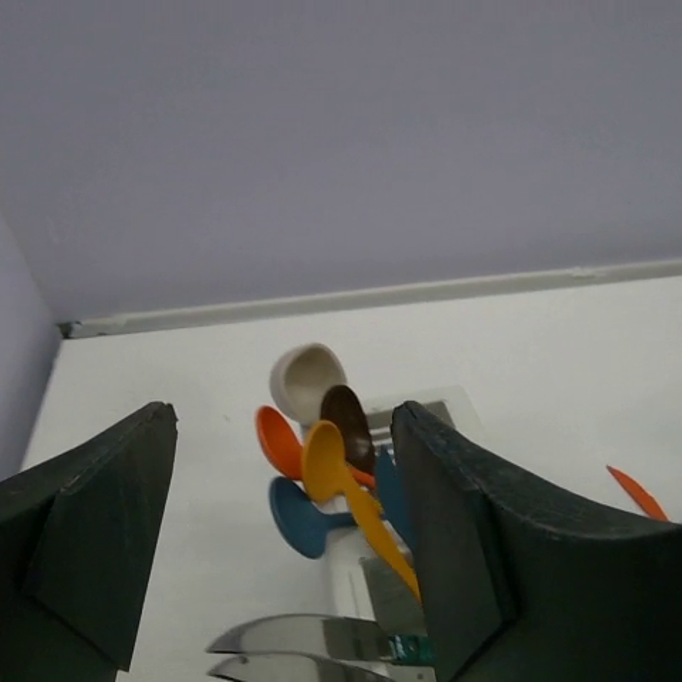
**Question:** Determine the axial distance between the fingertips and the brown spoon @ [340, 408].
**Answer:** 9 centimeters

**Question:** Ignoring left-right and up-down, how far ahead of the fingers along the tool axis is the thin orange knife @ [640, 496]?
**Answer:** 10 centimeters

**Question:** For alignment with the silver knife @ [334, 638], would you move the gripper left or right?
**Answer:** Right

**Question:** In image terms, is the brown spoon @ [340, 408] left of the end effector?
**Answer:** No

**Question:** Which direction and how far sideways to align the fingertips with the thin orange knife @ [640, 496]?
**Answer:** Right: 27 centimeters

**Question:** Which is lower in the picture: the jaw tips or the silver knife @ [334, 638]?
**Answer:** The silver knife @ [334, 638]

